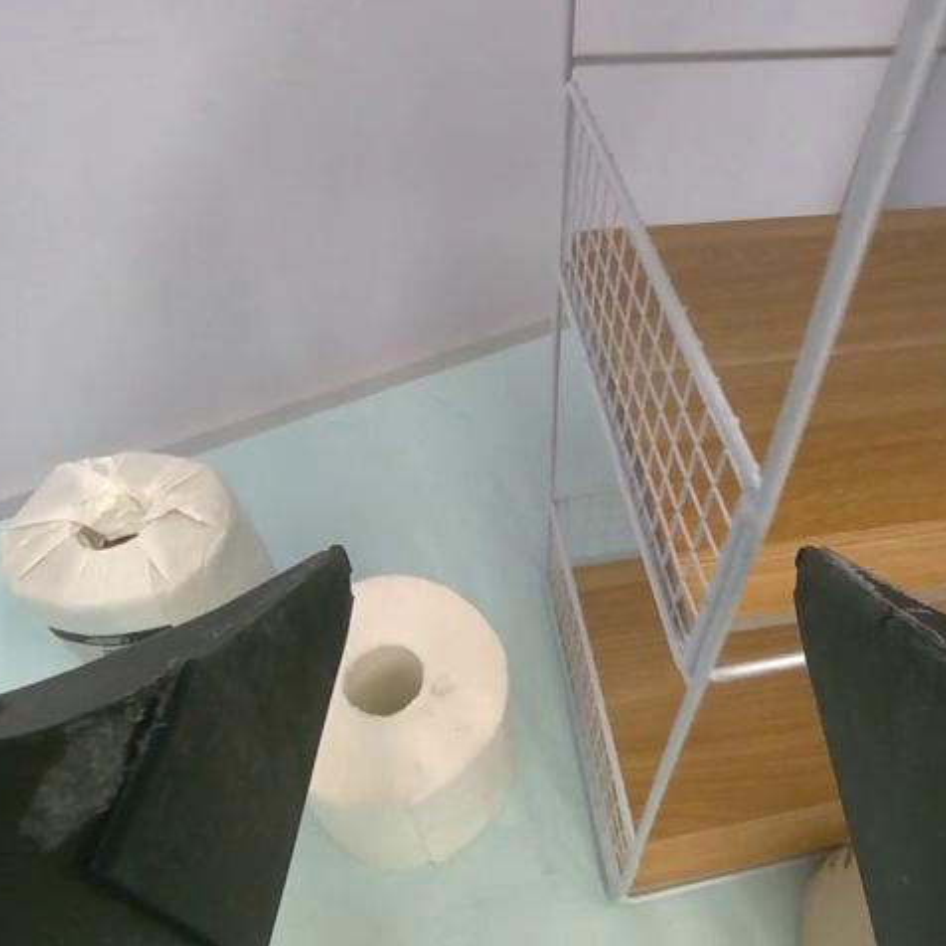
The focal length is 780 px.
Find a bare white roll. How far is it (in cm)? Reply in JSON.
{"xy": [408, 710], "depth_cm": 33.6}
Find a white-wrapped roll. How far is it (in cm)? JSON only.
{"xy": [116, 551], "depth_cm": 36.7}
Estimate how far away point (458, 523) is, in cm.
52.7
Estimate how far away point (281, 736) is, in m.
0.116
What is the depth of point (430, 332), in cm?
62.9
